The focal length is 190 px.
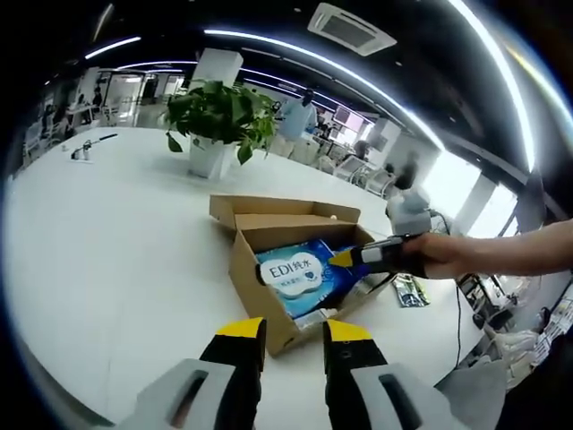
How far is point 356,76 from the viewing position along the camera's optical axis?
2.837m

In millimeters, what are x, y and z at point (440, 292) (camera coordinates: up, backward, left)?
(-230, -527, -551)

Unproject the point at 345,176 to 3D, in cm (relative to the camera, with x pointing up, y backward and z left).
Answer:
(82.3, -270.6, -76.4)

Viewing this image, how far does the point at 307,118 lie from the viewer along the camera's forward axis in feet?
7.555

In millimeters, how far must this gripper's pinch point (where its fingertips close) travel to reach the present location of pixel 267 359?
141

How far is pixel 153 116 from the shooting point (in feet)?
8.936

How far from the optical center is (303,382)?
19.0 cm

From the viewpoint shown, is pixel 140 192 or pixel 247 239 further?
pixel 140 192

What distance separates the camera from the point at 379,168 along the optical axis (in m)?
2.829

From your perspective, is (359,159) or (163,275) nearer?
(163,275)

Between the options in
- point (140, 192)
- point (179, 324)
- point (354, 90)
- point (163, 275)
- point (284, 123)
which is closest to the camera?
point (179, 324)

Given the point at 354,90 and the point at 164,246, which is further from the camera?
the point at 354,90

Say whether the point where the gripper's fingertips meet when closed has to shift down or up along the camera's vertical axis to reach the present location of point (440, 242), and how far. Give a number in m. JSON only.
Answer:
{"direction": "up", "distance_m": 0.035}

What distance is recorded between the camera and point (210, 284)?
0.258 meters

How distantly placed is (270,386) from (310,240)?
10.05 inches

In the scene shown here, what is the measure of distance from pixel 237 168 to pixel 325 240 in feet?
1.469

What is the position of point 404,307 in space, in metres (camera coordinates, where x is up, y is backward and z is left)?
(-0.190, -0.386, -0.273)

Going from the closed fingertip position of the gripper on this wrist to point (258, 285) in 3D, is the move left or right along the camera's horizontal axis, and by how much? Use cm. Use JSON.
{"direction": "left", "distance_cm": 4.0}

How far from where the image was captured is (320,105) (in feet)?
15.419

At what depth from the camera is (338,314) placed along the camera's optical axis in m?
0.254

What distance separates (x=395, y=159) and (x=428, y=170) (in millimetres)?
1119

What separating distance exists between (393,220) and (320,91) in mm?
5845

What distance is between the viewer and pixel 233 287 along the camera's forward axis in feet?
0.893

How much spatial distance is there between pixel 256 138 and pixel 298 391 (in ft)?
1.936

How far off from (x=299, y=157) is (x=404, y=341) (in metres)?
3.009

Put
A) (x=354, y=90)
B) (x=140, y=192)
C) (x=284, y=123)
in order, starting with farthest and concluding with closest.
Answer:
1. (x=354, y=90)
2. (x=284, y=123)
3. (x=140, y=192)

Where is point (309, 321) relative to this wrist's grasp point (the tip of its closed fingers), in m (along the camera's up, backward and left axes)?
(-0.074, -0.117, -0.023)
